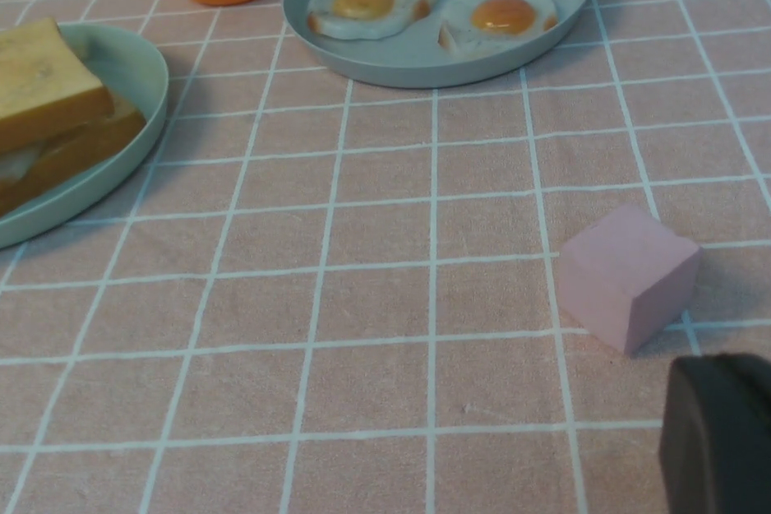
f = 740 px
### How far is the pink cube at [625, 266] located from the fried egg at [367, 6] (millimeters)? Just the number.
269

### Let's figure out how wide the pink cube at [625, 266] is. Answer in millimeters. Just the number.
48

### Which has the lower depth value, the pink cube at [625, 266] or the fried egg at [367, 6]?
pink cube

